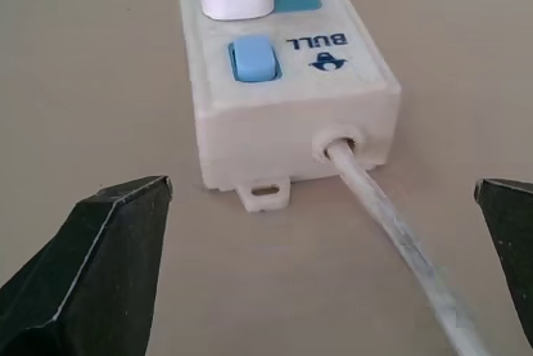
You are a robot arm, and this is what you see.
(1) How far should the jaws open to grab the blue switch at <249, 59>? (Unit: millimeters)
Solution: Approx. 13 mm
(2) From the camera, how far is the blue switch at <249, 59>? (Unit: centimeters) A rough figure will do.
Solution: Approx. 15 cm
